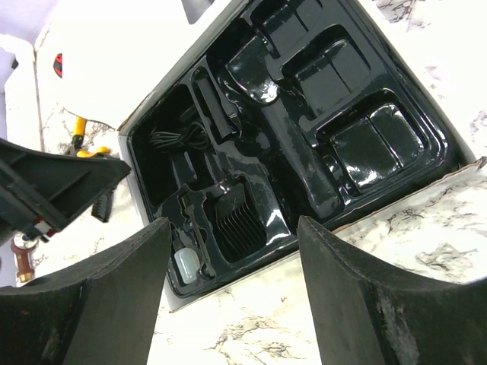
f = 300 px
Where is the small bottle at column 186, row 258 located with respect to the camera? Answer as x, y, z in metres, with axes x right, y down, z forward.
-0.055, 0.070, 0.278
